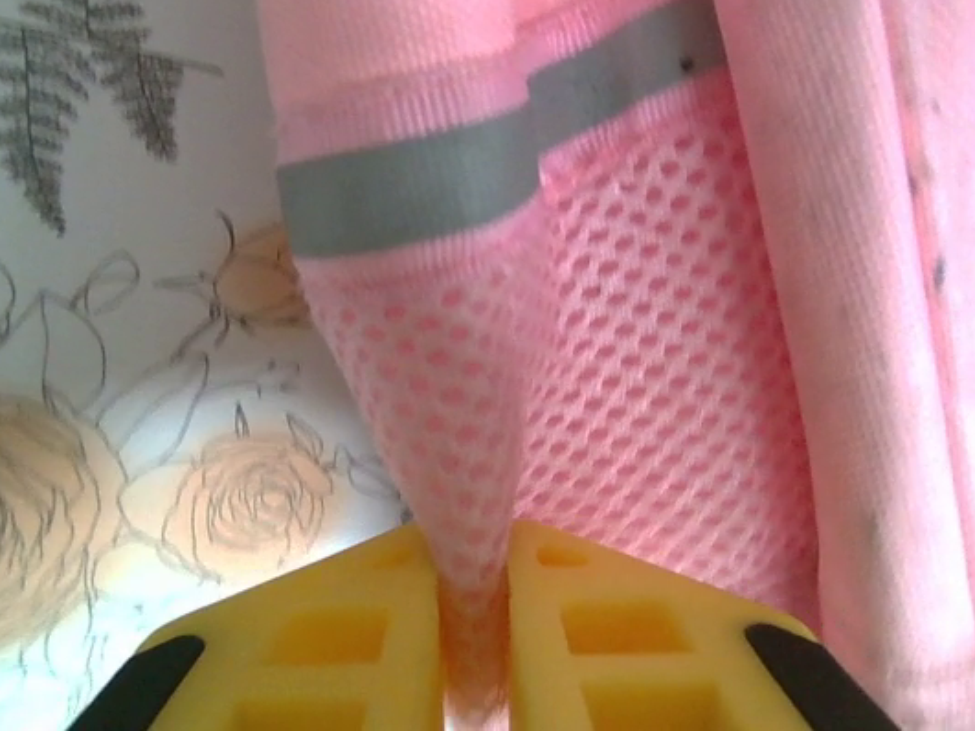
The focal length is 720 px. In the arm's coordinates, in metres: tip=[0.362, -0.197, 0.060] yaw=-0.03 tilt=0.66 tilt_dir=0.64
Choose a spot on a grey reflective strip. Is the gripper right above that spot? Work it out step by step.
Grey reflective strip: at (417, 190)
Where the gripper would land: (348, 468)
Error right in the picture ≈ -0.014 m (measured parallel to the ground, though from here the point appears right of the landing spot)
Error up in the picture ≈ 0.046 m
Picture right, in the arm's axes = (cos(yaw), sin(yaw)) = (cos(-0.03), sin(-0.03)) = (1.000, -0.030)
Picture up, in the arm's axes = (-sin(yaw), cos(yaw)) = (0.030, 1.000)
Move = error right · picture right + error up · picture up = -0.014 · (1.000, -0.030) + 0.046 · (0.030, 1.000) = (-0.013, 0.046) m
Target = tip + move = (0.362, -0.197) + (-0.013, 0.046) = (0.349, -0.151) m
Length of the move = √((-0.013)² + 0.046²) = 0.048 m
Lined up (within 0.02 m)? 0.048 ≥ 0.02, so no
